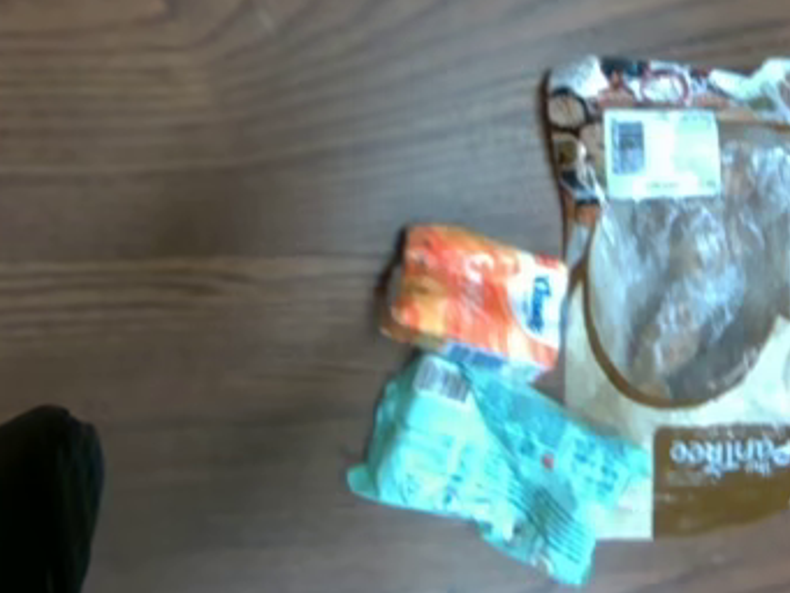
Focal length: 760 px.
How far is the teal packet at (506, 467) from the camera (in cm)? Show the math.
Real size ≈ 10.6 cm
Opposite edges: (379, 413), (605, 509)
Size in pixels = √((605 - 379)² + (509 - 413)²) = 246 px
Distance from the camera = focal length × real size / size in pixels = 760 × 10.6 / 246 = 32.7 cm
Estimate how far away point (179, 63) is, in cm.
34.8
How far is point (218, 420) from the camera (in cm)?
34.4
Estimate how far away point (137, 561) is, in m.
0.337
